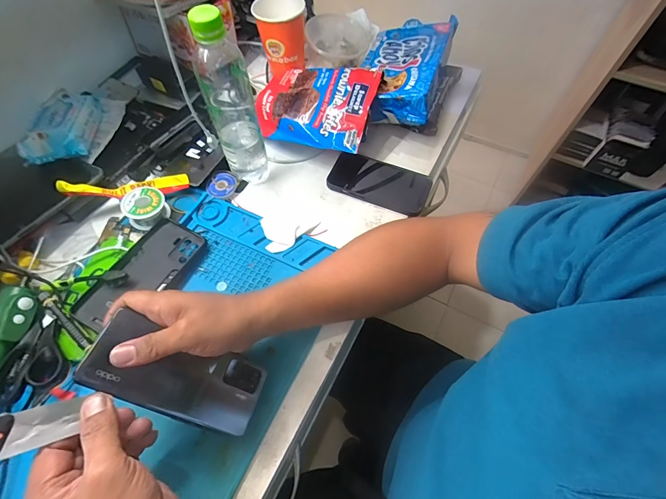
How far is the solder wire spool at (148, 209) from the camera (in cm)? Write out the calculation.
Endpoints: (127, 217), (163, 193)
Real size ≈ 6.0 cm
Size in pixels = sqrt((163 - 127)^2 + (217 - 193)^2) = 43 px
Focal length ≈ 340 px
Depth = focal length * real size / size in pixels = 340 * 6.0 / 43 = 47.4 cm
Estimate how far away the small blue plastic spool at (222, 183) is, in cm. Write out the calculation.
Endpoints: (206, 185), (237, 185)
Real size ≈ 4.7 cm
Size in pixels = 237 - 206 = 31 px
Depth = focal length * real size / size in pixels = 340 * 4.7 / 31 = 51.5 cm
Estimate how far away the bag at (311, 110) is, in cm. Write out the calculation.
Endpoints: (255, 100), (374, 99)
Real size ≈ 18.6 cm
Size in pixels = sqrt((374 - 255)^2 + (100 - 99)^2) = 119 px
Depth = focal length * real size / size in pixels = 340 * 18.6 / 119 = 53.1 cm
